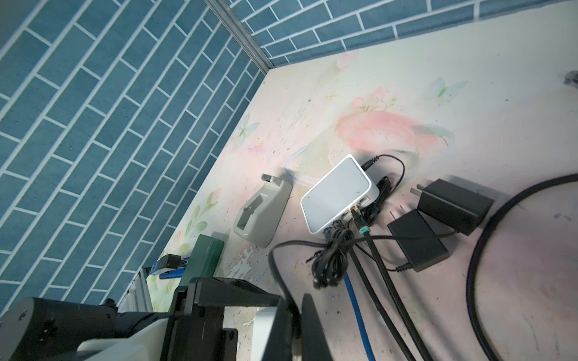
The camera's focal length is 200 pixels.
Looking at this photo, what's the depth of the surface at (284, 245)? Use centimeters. Around 33.4 cm
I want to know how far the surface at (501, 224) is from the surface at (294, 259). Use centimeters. Around 24.1 cm
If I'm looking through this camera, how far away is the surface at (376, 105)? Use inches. Around 13.4 in
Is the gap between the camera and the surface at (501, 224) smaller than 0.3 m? Yep
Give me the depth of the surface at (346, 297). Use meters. Around 0.246 m
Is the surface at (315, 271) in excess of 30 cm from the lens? Nope
